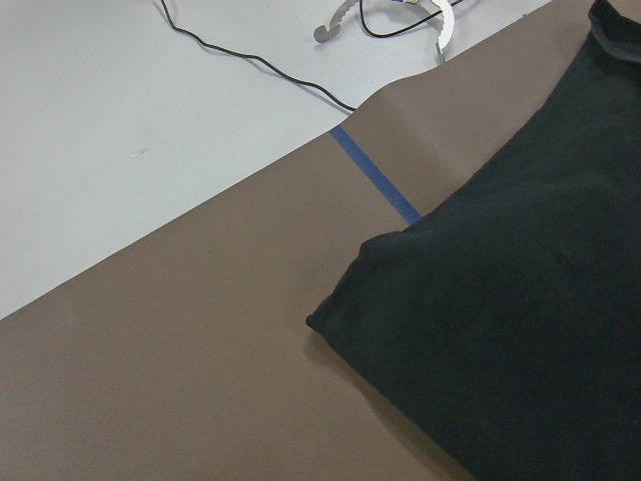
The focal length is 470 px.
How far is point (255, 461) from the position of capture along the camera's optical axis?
26.2 cm

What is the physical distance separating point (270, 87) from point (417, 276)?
1.219ft

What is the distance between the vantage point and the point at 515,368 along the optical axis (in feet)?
0.825

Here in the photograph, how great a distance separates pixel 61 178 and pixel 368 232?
0.396m

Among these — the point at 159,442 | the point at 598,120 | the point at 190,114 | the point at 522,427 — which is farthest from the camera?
the point at 190,114

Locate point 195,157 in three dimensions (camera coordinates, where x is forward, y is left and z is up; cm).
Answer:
(51.4, 13.8, 9.4)

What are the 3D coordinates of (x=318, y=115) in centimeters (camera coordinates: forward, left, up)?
(51.7, 0.2, 14.2)

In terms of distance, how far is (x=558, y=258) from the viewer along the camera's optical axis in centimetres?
25.8

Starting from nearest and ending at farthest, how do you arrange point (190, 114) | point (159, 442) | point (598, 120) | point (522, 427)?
point (522, 427), point (159, 442), point (598, 120), point (190, 114)

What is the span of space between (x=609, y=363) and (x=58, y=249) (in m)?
0.489

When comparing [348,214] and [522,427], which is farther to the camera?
[348,214]

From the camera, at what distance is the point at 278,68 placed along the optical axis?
0.564 meters

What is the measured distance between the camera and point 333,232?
1.055 ft

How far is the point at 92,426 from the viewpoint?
0.942 feet

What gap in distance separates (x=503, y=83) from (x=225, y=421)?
314 millimetres

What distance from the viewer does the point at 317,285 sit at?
0.306 meters

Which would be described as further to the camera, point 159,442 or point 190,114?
point 190,114

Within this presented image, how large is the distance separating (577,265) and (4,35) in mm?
817

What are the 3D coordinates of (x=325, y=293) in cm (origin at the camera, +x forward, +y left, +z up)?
(30.3, -0.3, -3.2)

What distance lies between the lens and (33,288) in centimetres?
46.4

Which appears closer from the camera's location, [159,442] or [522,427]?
[522,427]

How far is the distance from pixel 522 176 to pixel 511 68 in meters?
0.115

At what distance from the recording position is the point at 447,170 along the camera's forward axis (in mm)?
330
